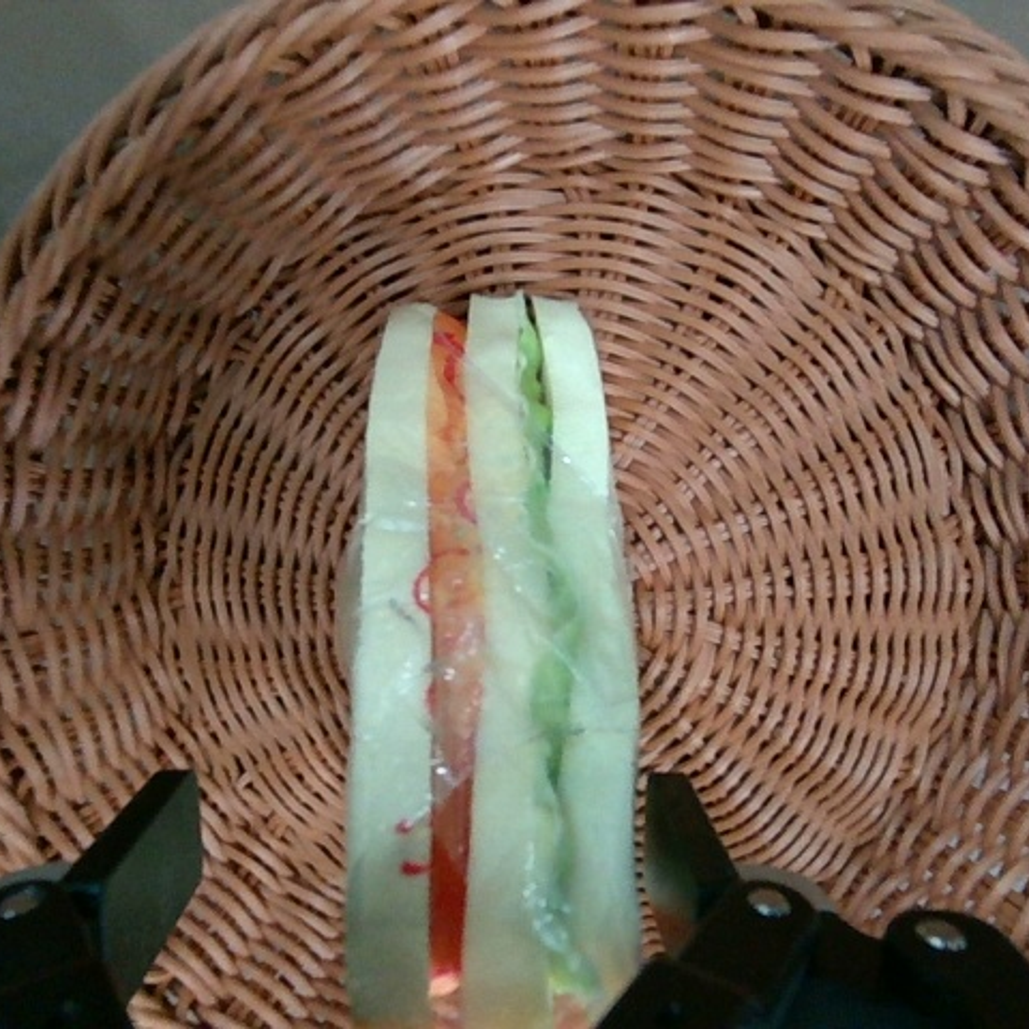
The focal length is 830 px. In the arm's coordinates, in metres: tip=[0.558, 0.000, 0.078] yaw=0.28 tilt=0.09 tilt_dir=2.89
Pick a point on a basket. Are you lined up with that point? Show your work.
Basket: pixel (828, 429)
Going straight down, the gripper lands at: (428, 791)
Offset right in the image ≈ 0.094 m
Offset up in the image ≈ 0.070 m
Image right, in the arm's axes = (cos(yaw), sin(yaw)) = (cos(0.28), sin(0.28)) = (0.961, 0.276)
Image up, in the arm's axes = (-sin(yaw), cos(yaw)) = (-0.276, 0.961)
Move = offset right × image right + offset up × image up = 0.094 × (0.961, 0.276) + 0.070 × (-0.276, 0.961) = (0.071, 0.093) m
Target = tip + move = (0.558, 0.000) + (0.071, 0.093) = (0.629, 0.093) m
Distance to move = √(0.071² + 0.093²) = 0.117 m
Lined up (within 0.02 m)? 0.117 ≥ 0.02, so no
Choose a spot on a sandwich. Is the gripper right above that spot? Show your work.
Sandwich: pixel (485, 644)
Going straight down, the gripper lands at: (428, 791)
Offset right in the image ≈ 0.012 m
Offset up in the image ≈ 0.035 m
Image right, in the arm's axes = (cos(yaw), sin(yaw)) = (cos(0.28), sin(0.28)) = (0.961, 0.276)
Image up, in the arm's axes = (-sin(yaw), cos(yaw)) = (-0.276, 0.961)
Move = offset right × image right + offset up × image up = 0.012 × (0.961, 0.276) + 0.035 × (-0.276, 0.961) = (0.002, 0.037) m
Target = tip + move = (0.558, 0.000) + (0.002, 0.037) = (0.560, 0.037) m
Distance to move = √(0.002² + 0.037²) = 0.037 m
Lined up (within 0.02 m)? 0.037 ≥ 0.02, so no
